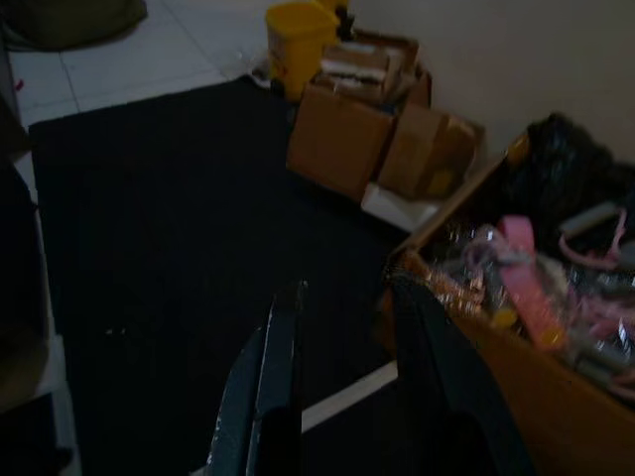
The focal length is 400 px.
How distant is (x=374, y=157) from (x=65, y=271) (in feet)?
2.785

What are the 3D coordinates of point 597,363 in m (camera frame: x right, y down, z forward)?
(0.406, 0.190, 0.595)

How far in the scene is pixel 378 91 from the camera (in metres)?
1.018

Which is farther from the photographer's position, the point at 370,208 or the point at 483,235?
the point at 370,208

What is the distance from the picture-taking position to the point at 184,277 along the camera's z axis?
103.9 cm

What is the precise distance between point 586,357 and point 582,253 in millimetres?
196

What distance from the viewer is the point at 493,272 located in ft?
2.073

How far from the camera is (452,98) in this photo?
1.112 metres

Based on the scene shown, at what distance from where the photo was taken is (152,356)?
899mm

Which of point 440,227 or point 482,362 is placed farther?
point 440,227

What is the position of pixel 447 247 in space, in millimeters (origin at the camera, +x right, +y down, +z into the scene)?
(230, 25, 732)

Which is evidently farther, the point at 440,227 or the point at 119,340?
the point at 119,340

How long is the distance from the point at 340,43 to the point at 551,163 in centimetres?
66.4

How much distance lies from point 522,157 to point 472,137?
0.206 metres

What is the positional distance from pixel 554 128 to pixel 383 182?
41.3 centimetres

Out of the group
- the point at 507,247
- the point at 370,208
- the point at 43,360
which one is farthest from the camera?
the point at 370,208

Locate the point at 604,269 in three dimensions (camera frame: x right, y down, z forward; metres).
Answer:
(0.480, 0.060, 0.686)

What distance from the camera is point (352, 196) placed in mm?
1134

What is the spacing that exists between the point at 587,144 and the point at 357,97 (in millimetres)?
527

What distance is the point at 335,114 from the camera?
1073 millimetres

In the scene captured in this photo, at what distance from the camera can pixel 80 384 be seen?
85.4cm

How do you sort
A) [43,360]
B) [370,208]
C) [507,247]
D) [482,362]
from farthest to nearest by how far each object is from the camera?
[370,208], [43,360], [507,247], [482,362]

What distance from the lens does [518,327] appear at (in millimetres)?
611
